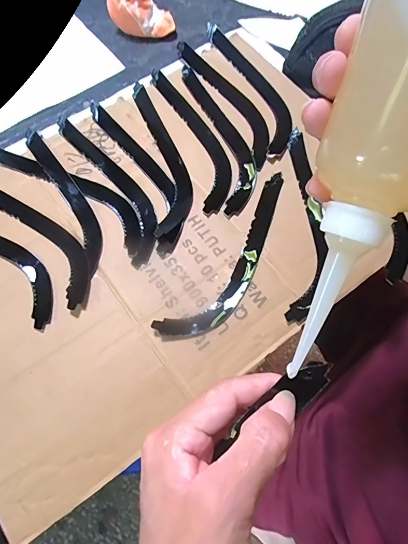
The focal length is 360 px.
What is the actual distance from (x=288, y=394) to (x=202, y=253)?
20.1 centimetres

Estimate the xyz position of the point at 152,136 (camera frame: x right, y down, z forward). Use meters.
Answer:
(-0.060, -0.157, 0.418)

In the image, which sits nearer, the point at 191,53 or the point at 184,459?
the point at 184,459

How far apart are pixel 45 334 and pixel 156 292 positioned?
0.107 meters

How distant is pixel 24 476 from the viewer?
0.289 m

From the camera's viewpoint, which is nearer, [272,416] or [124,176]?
[272,416]

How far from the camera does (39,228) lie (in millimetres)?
374

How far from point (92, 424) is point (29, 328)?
4.19 inches

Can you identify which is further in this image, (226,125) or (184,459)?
(226,125)

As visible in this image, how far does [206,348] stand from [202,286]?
61 mm

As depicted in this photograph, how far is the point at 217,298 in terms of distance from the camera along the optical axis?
0.339 meters

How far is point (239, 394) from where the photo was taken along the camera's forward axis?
175 mm

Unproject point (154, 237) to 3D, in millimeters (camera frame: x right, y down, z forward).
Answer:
(-50, -35, 363)

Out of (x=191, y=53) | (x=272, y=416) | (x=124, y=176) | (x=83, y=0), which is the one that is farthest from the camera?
(x=83, y=0)

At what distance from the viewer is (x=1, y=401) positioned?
309 millimetres

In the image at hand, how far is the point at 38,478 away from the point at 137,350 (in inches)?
4.97

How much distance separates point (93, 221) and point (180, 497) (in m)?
0.291

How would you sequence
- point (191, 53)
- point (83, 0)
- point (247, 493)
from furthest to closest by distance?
point (83, 0), point (191, 53), point (247, 493)

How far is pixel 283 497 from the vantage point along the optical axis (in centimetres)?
39.8

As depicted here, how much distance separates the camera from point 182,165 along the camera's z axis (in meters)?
0.400

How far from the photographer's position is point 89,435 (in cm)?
30.1

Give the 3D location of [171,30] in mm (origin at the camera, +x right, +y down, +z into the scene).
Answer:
(-43, -325, 487)

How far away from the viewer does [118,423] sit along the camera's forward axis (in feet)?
0.993
